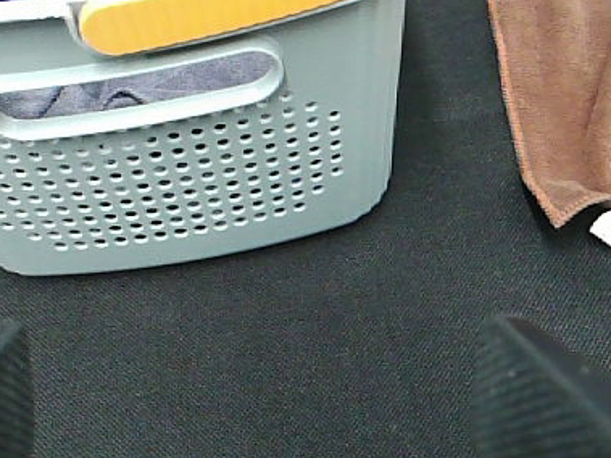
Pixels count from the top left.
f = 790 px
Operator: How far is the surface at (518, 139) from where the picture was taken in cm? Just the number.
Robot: 46.9
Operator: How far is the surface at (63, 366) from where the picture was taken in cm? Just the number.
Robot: 40.3
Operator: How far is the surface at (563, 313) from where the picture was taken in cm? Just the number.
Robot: 40.6
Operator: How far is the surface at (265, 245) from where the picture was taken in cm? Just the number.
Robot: 43.8
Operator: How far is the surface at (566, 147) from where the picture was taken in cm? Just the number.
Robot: 46.3
